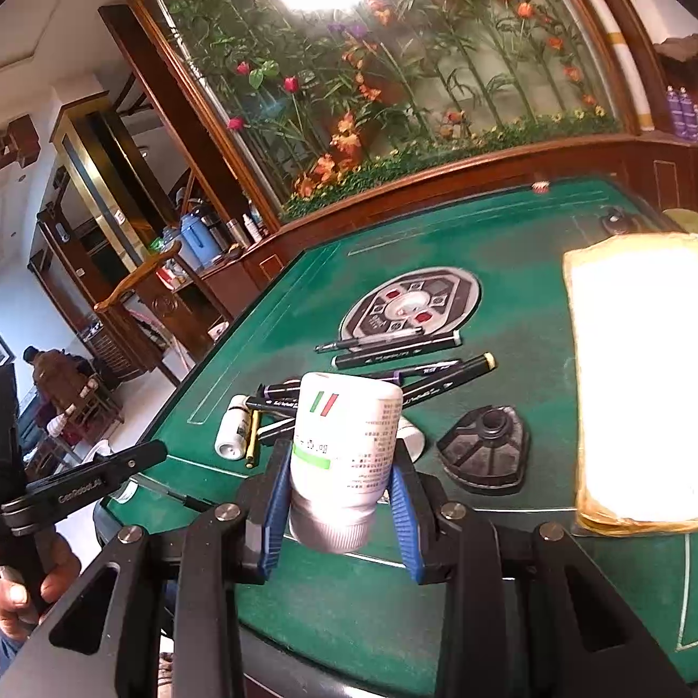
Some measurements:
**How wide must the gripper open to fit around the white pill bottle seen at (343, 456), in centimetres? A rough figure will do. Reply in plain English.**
A gripper closing on the white pill bottle seen at (343, 456) needs an opening of about 3 centimetres.

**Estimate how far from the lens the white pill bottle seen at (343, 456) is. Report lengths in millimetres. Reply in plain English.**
The range from the camera to the white pill bottle seen at (343, 456) is 97 millimetres.

